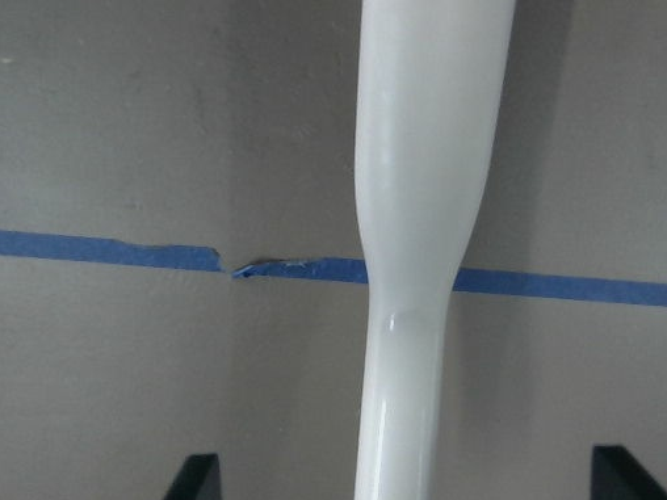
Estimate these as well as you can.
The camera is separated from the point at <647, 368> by 25.1 centimetres.
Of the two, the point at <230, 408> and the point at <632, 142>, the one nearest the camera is the point at <632, 142>.
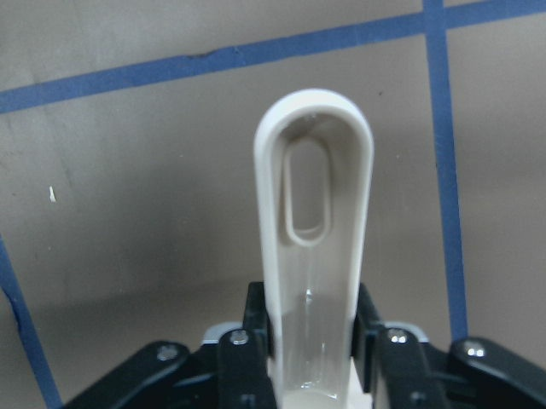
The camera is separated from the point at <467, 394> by 9.9 centimetres.
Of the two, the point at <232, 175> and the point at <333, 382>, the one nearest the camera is the point at <333, 382>.
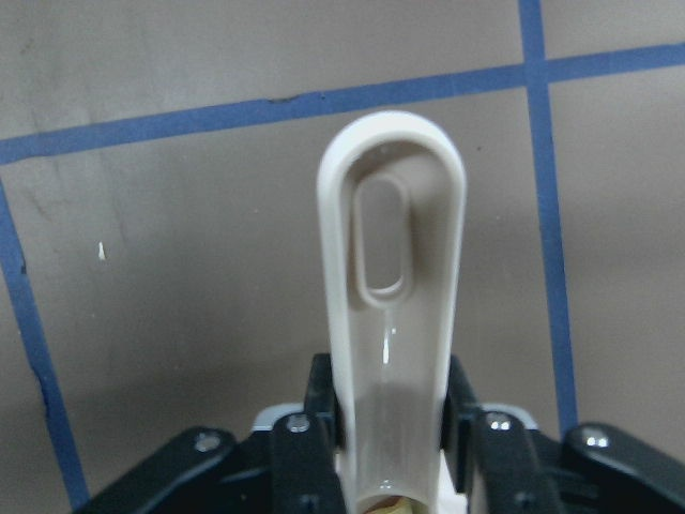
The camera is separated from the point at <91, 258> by 21.6 centimetres.
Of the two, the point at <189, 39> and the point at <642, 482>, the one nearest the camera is the point at <642, 482>.
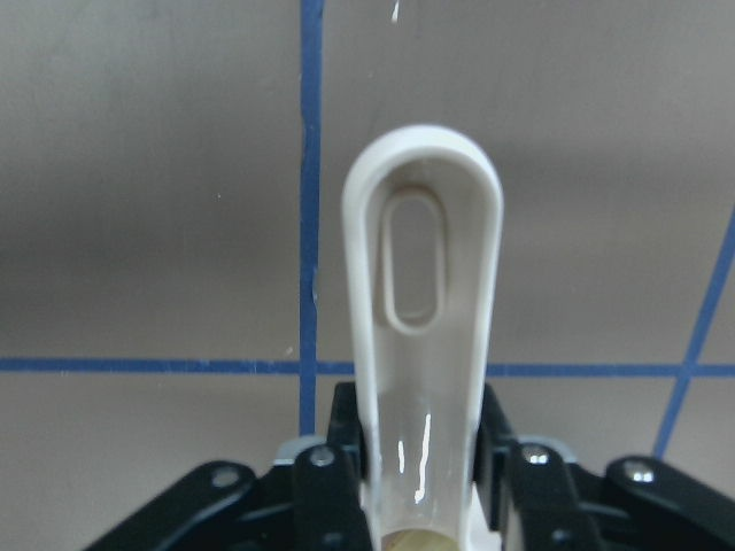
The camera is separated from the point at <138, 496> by 35.1 centimetres.
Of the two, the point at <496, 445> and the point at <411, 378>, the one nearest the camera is the point at <496, 445>.
